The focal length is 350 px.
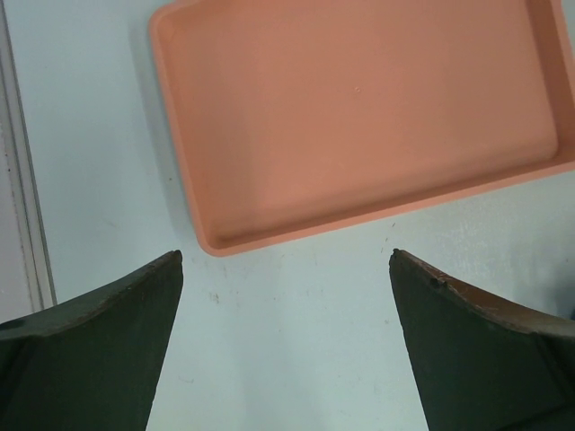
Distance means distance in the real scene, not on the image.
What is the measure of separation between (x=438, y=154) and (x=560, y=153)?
104 mm

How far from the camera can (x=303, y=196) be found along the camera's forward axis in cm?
32.2

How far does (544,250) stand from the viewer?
0.320 m

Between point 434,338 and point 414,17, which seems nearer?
point 434,338

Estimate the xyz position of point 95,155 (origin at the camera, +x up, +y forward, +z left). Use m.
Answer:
(0.062, 0.351, 0.195)

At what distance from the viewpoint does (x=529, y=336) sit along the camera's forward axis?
6.3cm

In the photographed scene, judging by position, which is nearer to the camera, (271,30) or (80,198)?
(271,30)

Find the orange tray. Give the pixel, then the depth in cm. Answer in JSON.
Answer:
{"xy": [359, 117], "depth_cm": 31.3}

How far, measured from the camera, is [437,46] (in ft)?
1.002

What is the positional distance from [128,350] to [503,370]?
0.315 feet

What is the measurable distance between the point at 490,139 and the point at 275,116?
195 millimetres

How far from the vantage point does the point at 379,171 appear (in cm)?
31.5

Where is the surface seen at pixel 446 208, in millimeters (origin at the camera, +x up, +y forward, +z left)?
(7, 326, -150)

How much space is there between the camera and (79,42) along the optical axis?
34.4 cm

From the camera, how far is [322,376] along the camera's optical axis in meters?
0.349

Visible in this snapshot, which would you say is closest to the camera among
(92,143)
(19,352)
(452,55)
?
(19,352)

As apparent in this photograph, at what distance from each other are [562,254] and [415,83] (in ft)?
0.694

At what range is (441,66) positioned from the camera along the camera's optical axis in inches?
12.05

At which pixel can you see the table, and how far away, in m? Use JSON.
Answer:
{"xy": [296, 341], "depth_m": 0.349}
